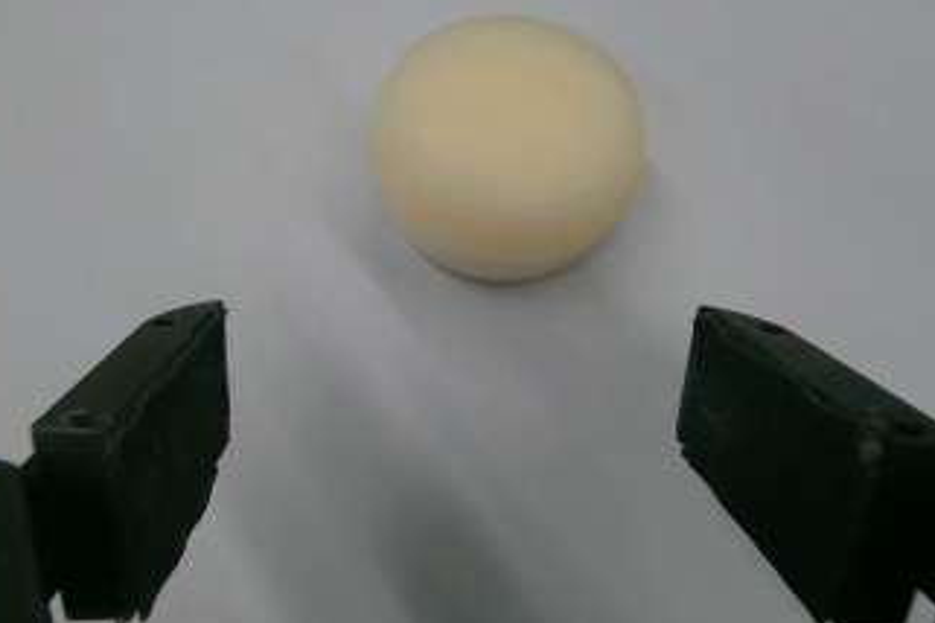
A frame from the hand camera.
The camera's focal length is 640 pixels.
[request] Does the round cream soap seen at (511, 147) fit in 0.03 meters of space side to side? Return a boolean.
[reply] False
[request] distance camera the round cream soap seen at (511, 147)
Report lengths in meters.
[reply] Roughly 0.144 meters.
